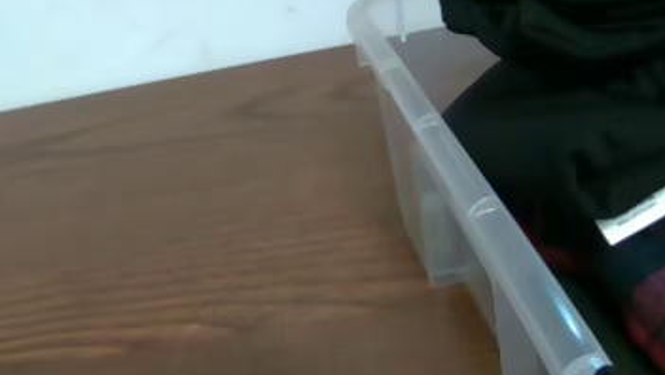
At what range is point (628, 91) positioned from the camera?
0.749 ft

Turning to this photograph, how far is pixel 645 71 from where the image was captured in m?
0.23

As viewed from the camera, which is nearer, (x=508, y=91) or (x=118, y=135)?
(x=508, y=91)

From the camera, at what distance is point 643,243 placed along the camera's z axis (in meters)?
0.22

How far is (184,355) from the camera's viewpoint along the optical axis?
1.042 feet

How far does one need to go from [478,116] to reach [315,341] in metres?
0.14

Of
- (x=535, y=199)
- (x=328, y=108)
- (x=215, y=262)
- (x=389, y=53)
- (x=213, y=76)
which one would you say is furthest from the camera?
(x=213, y=76)

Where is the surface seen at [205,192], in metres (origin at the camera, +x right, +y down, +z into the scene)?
(-0.092, 0.003, 0.440)

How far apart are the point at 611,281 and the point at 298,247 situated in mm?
194

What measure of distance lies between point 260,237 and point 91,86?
32.2 cm

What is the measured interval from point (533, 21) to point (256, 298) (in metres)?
0.20

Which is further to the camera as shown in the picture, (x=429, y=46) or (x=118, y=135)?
(x=118, y=135)

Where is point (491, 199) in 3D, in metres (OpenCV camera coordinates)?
(0.045, 0.003, 0.180)

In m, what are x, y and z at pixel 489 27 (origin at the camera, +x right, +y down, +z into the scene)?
(0.067, -0.069, 0.270)

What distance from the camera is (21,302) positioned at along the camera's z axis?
364mm

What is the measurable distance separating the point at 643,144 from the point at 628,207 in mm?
21

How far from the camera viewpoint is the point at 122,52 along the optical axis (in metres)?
0.59

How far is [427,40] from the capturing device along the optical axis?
34.1cm

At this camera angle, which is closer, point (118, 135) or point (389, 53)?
point (389, 53)

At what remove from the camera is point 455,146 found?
0.673 ft

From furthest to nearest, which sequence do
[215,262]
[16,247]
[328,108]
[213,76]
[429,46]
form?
[213,76] > [328,108] > [16,247] > [215,262] > [429,46]

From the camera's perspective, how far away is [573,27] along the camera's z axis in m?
0.24

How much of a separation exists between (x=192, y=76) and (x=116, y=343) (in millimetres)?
347
